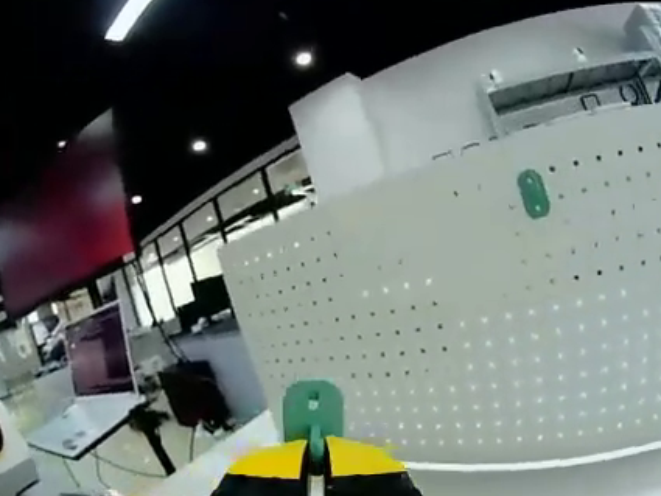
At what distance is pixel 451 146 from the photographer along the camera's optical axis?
2539 mm

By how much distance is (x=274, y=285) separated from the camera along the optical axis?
0.456 m

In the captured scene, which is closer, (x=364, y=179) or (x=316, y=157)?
(x=364, y=179)

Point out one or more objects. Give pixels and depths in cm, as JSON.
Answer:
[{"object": "white perforated mounting plate", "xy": [498, 322], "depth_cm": 29.9}, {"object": "green hook assembly", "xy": [314, 411], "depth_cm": 12.1}]

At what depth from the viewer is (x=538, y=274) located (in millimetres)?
272

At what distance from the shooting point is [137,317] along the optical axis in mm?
5379

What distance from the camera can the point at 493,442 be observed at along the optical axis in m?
0.308

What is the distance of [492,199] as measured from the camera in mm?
289

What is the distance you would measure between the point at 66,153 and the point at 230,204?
413.9 cm

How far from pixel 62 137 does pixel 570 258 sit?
154.99 inches

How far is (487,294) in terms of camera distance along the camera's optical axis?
0.303 meters

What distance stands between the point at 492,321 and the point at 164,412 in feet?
11.263

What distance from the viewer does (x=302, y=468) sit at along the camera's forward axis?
7.9cm

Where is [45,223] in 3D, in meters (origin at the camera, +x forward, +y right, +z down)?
(0.595, -0.706, -0.089)

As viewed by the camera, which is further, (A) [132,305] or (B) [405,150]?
(A) [132,305]

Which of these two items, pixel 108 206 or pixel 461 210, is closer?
pixel 461 210

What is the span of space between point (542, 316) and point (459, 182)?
15.6 cm

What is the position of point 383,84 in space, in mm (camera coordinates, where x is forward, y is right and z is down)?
(2781, 499, -1534)
